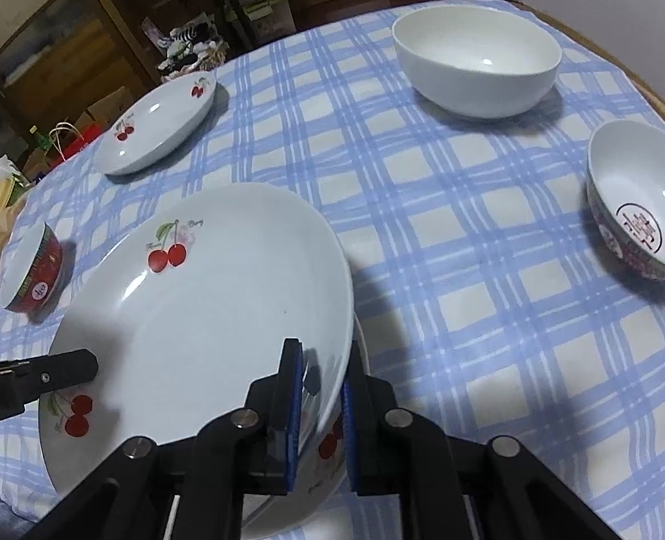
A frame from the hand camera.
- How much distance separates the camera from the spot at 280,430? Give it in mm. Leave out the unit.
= 74
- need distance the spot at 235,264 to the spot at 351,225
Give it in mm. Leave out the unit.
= 79
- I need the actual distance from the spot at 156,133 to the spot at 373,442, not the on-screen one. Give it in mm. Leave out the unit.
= 444
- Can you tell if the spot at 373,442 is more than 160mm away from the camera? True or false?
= false
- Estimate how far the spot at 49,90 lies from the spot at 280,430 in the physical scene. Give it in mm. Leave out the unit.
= 1781
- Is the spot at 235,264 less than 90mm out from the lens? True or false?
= false
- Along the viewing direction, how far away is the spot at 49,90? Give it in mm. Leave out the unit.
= 1031
